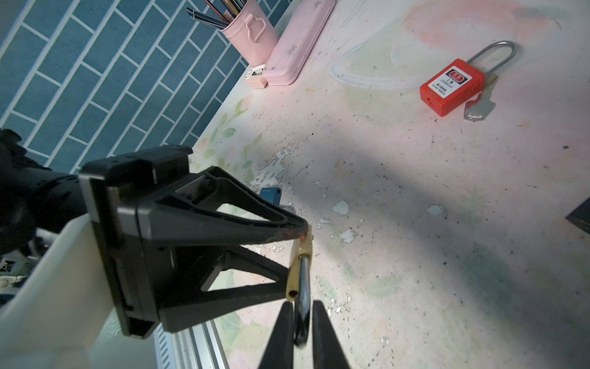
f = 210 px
the red padlock camera distance - 22 cm
